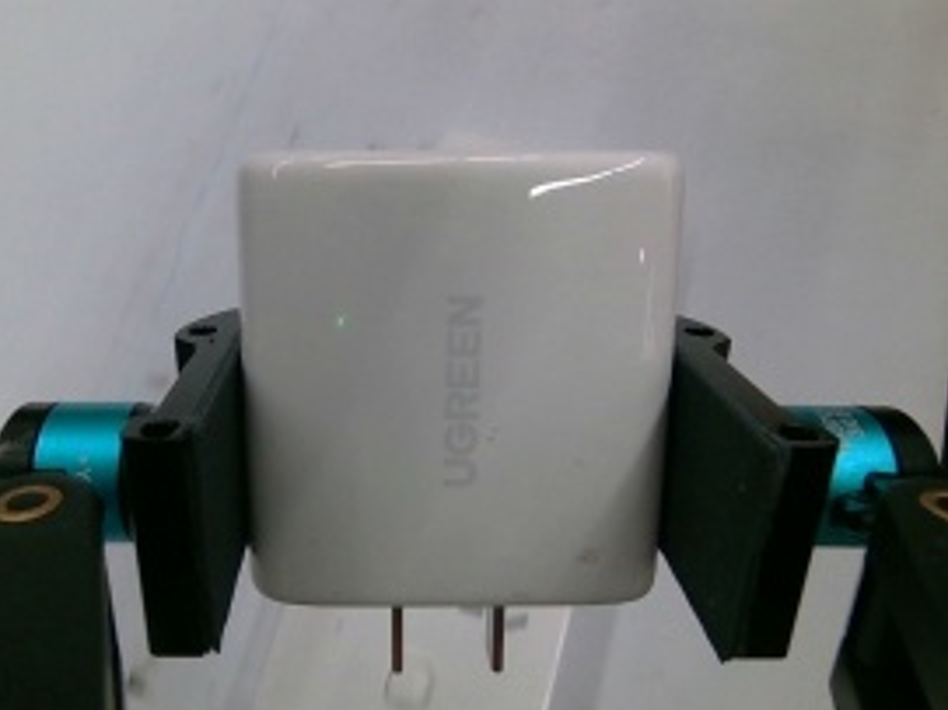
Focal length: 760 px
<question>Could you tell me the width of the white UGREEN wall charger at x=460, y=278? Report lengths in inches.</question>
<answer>1.9 in</answer>
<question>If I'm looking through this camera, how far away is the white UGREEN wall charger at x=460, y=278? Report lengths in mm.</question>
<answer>85 mm</answer>
